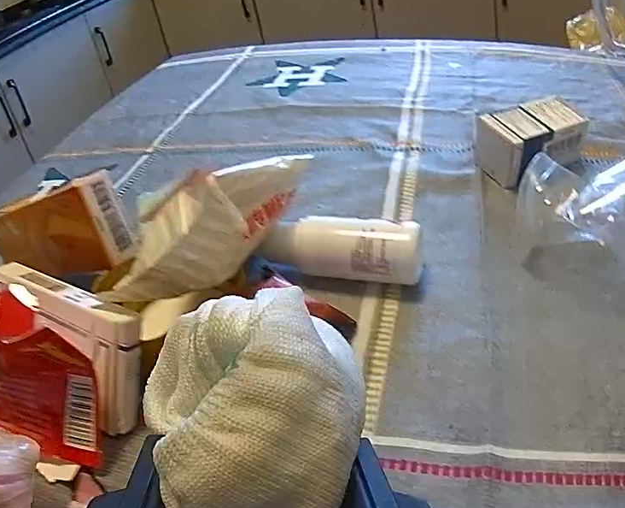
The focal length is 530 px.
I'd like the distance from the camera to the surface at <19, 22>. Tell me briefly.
It's roughly 1189mm from the lens.
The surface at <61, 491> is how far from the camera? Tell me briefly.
It's about 179mm away.
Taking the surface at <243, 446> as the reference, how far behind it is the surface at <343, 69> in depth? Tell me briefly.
Something like 433mm.
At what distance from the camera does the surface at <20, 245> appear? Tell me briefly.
Its depth is about 262mm.
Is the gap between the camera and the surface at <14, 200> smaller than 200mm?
No.
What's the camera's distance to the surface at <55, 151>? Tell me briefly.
Maybe 463mm.
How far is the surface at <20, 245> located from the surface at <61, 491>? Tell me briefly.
It comes to 146mm.
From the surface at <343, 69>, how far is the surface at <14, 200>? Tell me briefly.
That's roughly 343mm.
